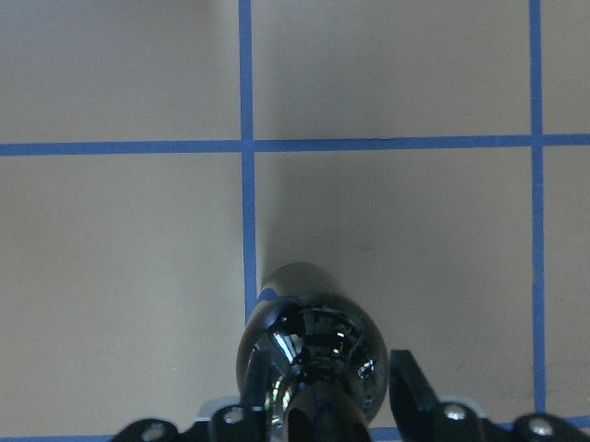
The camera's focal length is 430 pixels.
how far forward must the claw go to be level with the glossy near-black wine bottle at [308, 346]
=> Depth-wise, along the approach, the glossy near-black wine bottle at [308, 346] lies in front of the fingers by 0.018 meters.
